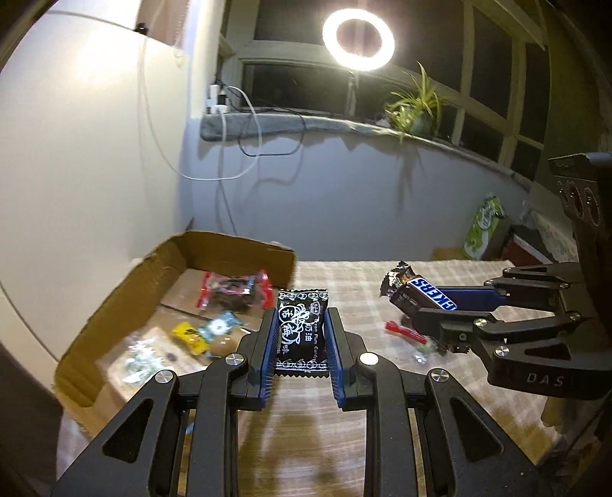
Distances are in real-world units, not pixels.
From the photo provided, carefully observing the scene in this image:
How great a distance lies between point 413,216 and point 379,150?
29.5 cm

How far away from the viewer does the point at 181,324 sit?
0.229 meters

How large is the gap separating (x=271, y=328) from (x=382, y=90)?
61.84 inches

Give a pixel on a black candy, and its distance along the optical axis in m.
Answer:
(301, 333), 0.113 m

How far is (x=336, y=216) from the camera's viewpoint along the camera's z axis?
778 millimetres

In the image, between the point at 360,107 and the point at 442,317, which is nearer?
the point at 442,317

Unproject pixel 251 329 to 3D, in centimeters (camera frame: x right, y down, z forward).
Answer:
(-5.4, 8.1, 24.1)

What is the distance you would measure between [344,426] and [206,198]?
27.90 inches

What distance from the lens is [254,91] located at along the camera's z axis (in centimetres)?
112.8

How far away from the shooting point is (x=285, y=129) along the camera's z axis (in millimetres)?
597

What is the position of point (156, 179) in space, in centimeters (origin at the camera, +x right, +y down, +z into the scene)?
(-31.5, -16.1, 42.3)

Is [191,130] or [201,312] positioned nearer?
[201,312]

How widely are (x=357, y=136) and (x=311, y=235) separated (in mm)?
364

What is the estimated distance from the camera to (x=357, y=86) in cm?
111.6

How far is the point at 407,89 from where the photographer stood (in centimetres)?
113.6

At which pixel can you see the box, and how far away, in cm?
(114, 305), 18.2 cm

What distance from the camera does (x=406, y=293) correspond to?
14.4cm

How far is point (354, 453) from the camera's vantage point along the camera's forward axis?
0.143 meters

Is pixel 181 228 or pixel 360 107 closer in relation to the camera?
pixel 181 228
